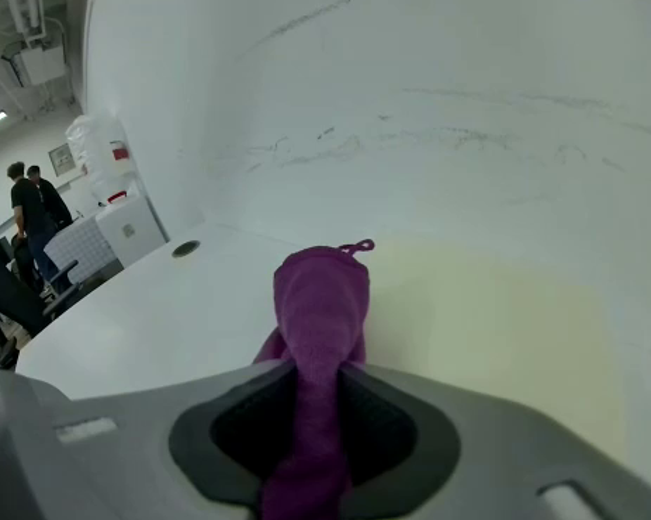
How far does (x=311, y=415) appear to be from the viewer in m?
0.090

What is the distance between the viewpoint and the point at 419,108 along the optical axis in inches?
6.19

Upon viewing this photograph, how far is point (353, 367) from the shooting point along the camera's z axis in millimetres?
96

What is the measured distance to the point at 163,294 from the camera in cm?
31.0

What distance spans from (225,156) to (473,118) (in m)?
0.380

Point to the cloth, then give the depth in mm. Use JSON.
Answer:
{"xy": [315, 326], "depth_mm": 103}

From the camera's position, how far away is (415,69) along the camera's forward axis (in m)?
0.138

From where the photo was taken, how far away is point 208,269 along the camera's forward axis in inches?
13.85

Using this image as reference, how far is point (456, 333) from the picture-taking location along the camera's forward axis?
0.573ft

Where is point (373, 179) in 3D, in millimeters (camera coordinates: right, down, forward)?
(53, -88, 222)

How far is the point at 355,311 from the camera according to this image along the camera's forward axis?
4.53 inches

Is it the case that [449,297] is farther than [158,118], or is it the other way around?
[158,118]

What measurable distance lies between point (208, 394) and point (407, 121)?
237mm

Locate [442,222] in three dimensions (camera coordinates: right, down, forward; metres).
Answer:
(0.120, -0.038, 0.203)

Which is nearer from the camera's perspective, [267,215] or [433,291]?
[433,291]

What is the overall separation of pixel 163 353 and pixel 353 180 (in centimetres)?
31.4

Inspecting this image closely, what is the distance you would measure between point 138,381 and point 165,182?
0.712m

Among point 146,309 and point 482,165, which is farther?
point 146,309
